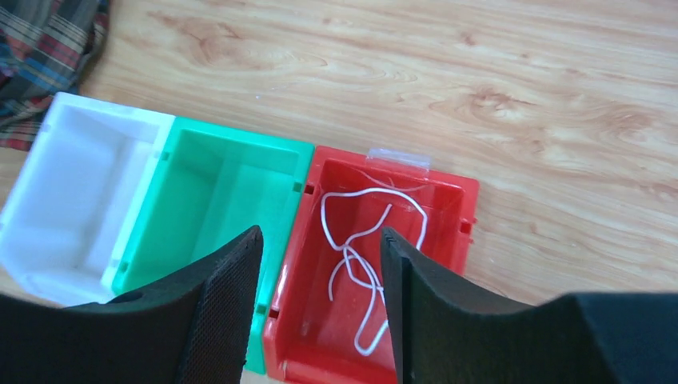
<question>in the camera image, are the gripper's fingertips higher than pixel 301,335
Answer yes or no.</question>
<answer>Yes</answer>
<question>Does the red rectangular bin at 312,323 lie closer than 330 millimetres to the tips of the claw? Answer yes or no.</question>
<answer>Yes</answer>
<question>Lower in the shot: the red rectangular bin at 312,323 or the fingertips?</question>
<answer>The red rectangular bin at 312,323</answer>
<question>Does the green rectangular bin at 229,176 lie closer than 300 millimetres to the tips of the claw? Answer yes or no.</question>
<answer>Yes</answer>
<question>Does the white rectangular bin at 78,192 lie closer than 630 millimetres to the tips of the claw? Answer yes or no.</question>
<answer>Yes</answer>
